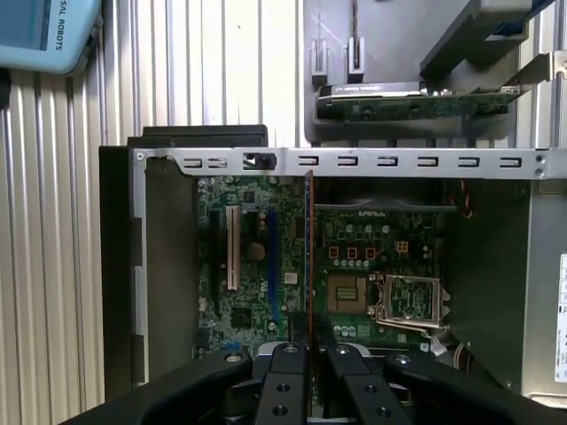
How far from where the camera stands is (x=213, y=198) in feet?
1.204

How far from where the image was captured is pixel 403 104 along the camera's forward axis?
293 mm

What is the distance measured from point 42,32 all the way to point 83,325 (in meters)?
0.320

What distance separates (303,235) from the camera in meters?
0.359

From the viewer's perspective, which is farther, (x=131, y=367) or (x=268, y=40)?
(x=268, y=40)

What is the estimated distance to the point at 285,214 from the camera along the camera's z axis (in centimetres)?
36.0

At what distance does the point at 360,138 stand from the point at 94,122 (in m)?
0.294

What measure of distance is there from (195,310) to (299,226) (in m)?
0.138

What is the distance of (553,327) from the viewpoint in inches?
8.14

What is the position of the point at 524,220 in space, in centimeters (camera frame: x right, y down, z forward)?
(14.5, 0.3, 21.0)

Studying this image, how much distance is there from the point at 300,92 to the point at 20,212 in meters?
0.354

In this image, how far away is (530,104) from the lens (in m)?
0.345

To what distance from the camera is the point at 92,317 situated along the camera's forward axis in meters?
0.403

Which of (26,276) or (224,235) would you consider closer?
(224,235)

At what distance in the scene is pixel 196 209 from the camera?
368mm

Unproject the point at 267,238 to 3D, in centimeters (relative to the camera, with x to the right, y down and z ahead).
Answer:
(-1.7, 2.3, 36.2)

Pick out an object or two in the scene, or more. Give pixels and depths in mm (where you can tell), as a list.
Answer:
- motherboard (354, 257): 348 mm
- ram (309, 240)

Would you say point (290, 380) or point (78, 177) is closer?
point (290, 380)
